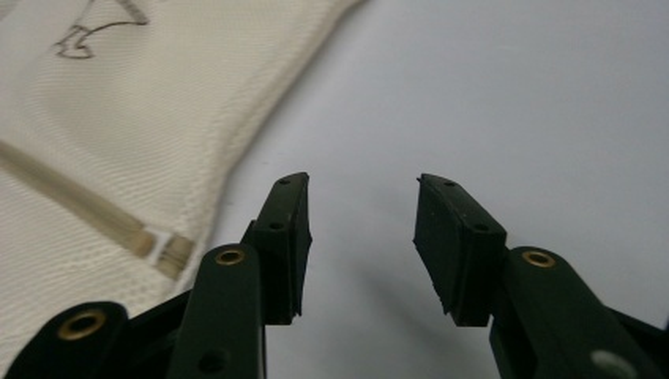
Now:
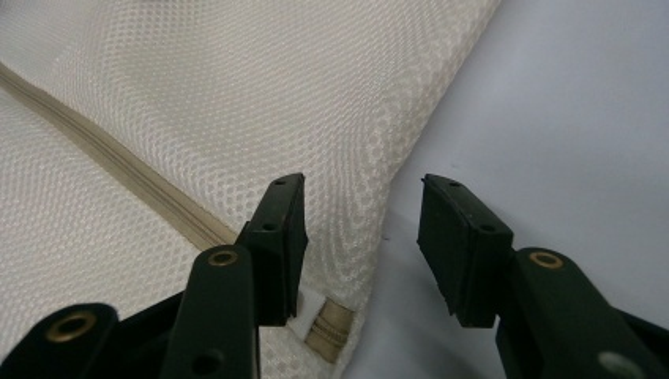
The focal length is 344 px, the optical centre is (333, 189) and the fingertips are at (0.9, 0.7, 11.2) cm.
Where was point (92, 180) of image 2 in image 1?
[5, 187]
